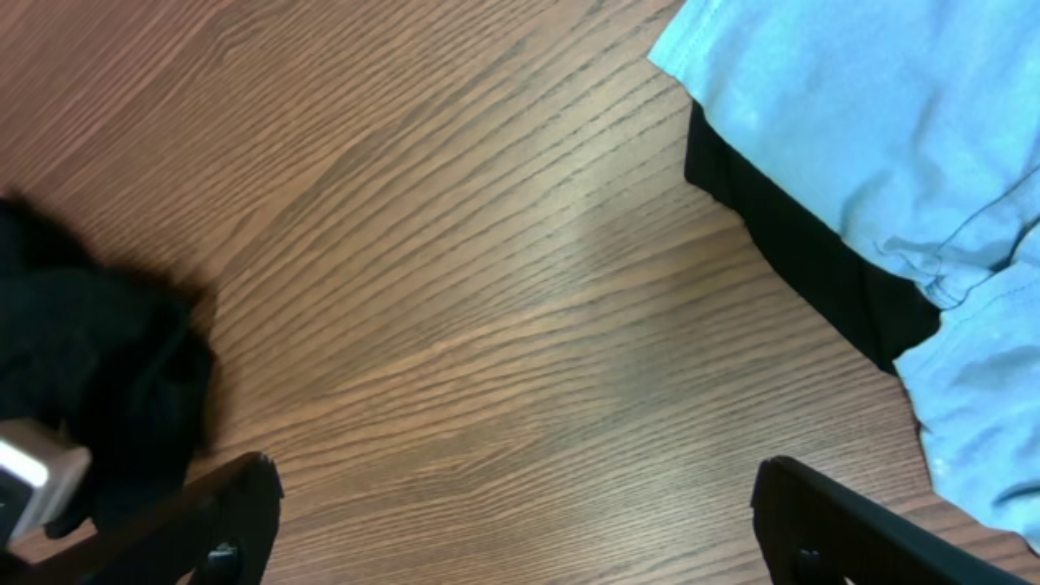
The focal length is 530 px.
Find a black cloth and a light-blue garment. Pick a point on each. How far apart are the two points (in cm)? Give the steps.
Black cloth: pixel (871, 303), depth ≈ 22.8 cm
Light-blue garment: pixel (871, 96), depth ≈ 20.0 cm
Difference in the image plane ≈ 8.2 cm
Depth difference = 22.8 - 20.0 = 2.8 cm
Distance = sqrt(difference in the image plane^2 + depth difference^2) = sqrt(8.2^2 + 2.8^2) = 8.7 cm
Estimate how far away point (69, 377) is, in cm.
35.7
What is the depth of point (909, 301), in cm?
22.3
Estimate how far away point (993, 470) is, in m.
0.233
